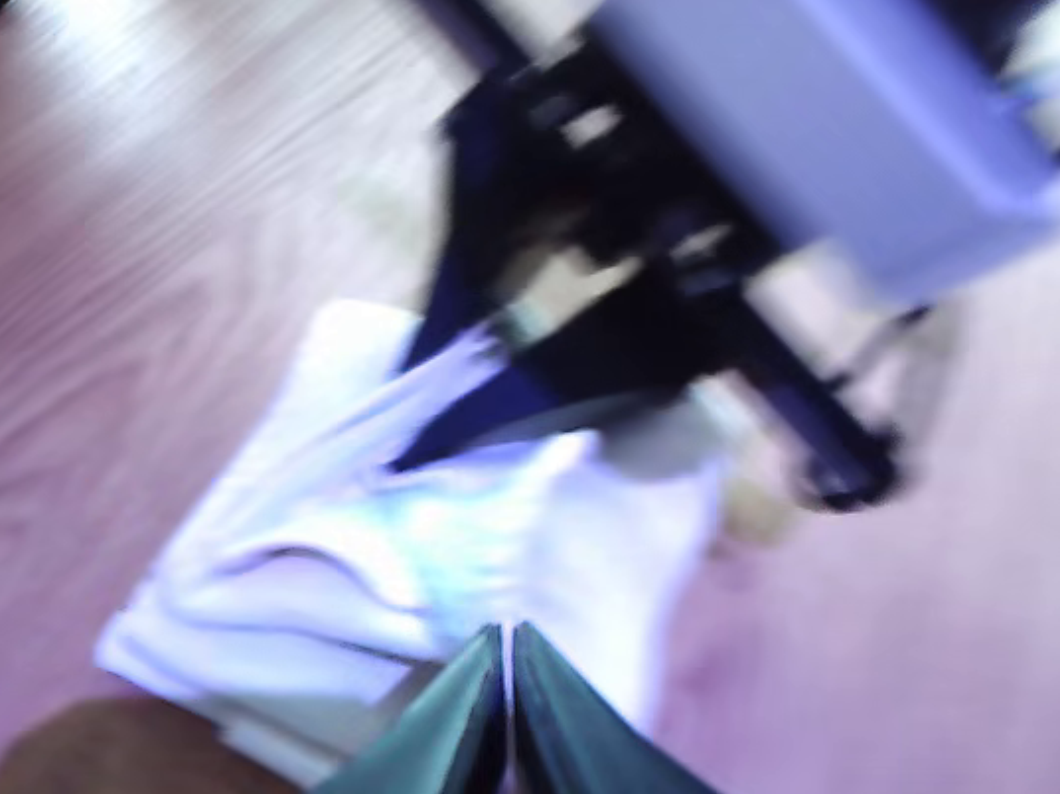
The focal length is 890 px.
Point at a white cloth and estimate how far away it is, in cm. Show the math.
Location: (295, 615)
Opposite edges: (208, 494), (659, 650)
Size in pixels = √((659 - 208)² + (650 - 494)²) = 477 px
Real size ≈ 12.0 cm
Distance from the camera = focal length · real size / size in pixels = 890 · 12.0 / 477 = 22.4 cm
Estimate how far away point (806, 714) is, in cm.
21.9
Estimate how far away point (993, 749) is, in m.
0.216
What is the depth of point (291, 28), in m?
0.359
